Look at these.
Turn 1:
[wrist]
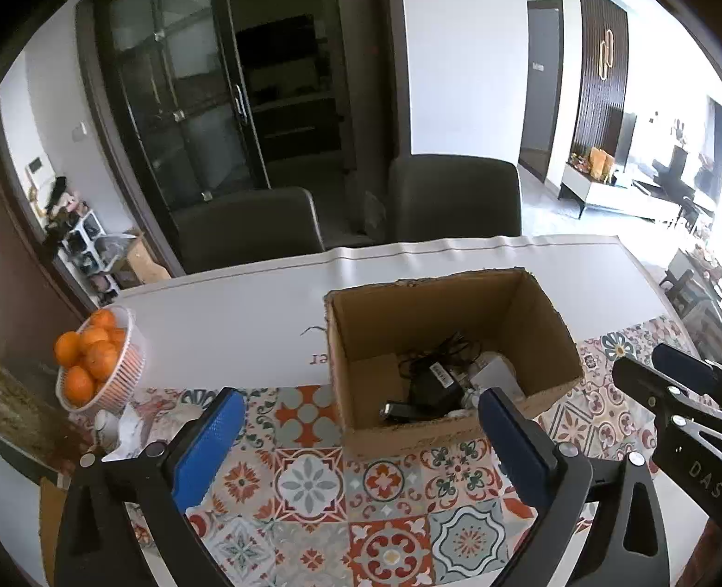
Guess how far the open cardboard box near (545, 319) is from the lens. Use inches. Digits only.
10.6
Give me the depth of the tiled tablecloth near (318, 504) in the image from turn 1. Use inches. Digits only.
10.7
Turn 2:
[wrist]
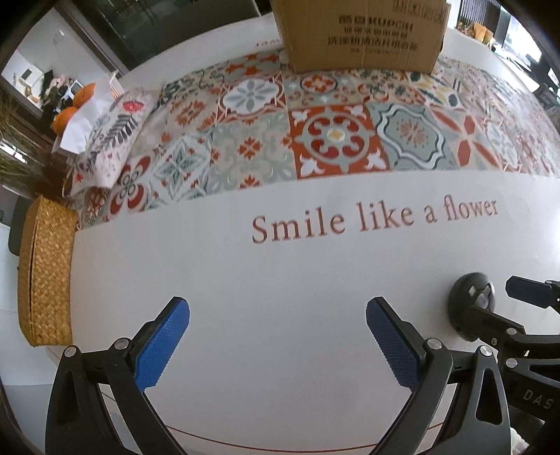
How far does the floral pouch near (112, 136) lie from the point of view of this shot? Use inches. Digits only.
8.8
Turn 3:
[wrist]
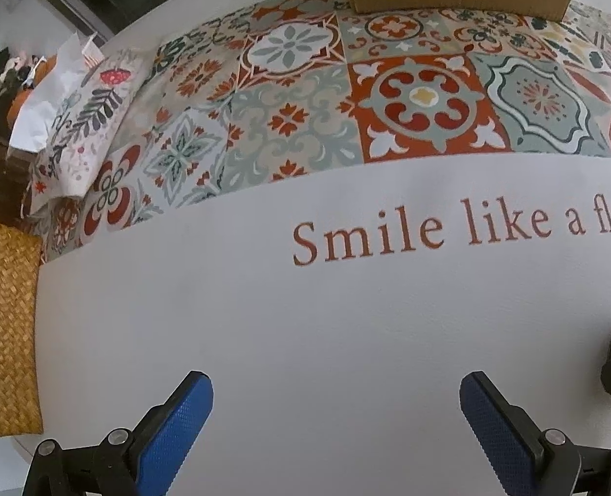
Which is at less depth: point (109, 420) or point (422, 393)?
point (422, 393)
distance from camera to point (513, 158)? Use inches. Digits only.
5.7
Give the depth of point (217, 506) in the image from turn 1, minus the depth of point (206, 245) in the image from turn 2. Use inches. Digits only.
2.5
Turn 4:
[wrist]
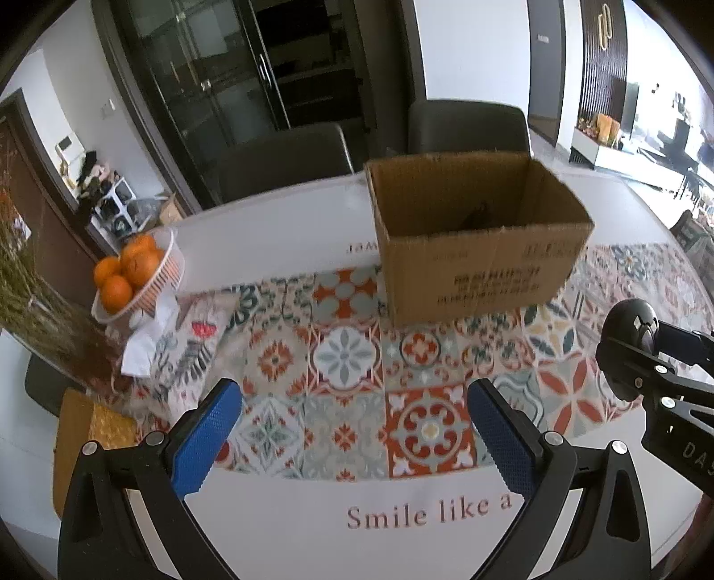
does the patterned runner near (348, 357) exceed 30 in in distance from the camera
no
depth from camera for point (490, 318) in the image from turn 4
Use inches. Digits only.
12.9
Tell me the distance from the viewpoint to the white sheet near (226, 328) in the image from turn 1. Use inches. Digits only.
18.7
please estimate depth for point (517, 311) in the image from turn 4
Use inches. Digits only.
12.8
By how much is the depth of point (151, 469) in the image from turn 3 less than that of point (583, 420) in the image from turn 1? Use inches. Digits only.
9.2
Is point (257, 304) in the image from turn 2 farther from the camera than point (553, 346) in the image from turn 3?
yes
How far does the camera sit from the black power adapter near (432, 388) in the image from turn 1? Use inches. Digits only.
12.2
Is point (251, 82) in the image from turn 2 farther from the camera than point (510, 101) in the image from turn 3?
yes
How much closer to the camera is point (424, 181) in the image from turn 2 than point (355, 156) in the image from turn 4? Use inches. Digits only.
78.3
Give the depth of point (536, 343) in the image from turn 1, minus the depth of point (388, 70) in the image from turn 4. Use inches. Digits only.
-31.0
